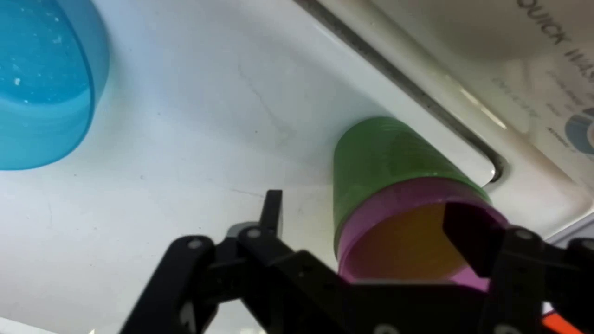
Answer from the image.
range the surface at (103,123) to the surface at (420,169) (cm):
19.7
the surface at (375,29)–the surface at (372,285) distance (cm):
14.3
closest to lens, the surface at (545,109) or the surface at (206,63):
surface at (545,109)
sensor-to-surface at (375,29) distance (cm):
18.6
the surface at (497,170) distance from lens (cm):
25.1
range offset the surface at (420,169) behind the surface at (372,285) (cm):
5.3
the surface at (103,123) depth value (cm):
22.2
3D distance between the surface at (206,63) and the surface at (497,170) (cm):
21.6
